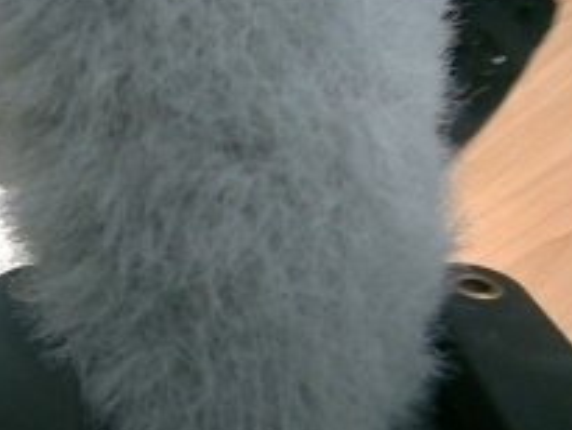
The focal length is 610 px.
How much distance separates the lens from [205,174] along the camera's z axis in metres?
0.061

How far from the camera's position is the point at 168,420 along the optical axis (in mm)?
62

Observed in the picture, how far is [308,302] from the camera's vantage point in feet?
0.211

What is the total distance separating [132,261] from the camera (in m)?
0.062

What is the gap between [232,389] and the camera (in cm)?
6.2

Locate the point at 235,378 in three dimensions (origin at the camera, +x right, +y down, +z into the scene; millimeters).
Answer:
(-5, 17, 62)

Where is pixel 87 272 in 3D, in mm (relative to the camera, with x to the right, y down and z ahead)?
(-21, 6, 63)

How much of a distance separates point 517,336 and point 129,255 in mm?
46

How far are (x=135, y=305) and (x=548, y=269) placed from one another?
36.0cm

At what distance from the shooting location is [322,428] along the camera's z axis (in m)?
0.065

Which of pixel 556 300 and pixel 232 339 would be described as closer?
pixel 232 339

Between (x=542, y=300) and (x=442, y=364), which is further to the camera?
(x=542, y=300)

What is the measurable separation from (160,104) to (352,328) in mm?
31

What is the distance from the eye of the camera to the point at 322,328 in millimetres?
65

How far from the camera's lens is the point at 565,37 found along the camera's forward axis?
466mm

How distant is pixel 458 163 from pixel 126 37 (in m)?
0.347

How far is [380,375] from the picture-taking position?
6.9cm

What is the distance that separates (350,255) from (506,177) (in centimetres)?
35.2

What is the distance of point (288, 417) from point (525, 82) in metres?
0.415

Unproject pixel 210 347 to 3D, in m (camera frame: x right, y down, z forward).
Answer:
(-0.008, 0.014, 0.062)

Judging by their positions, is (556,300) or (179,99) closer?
(179,99)
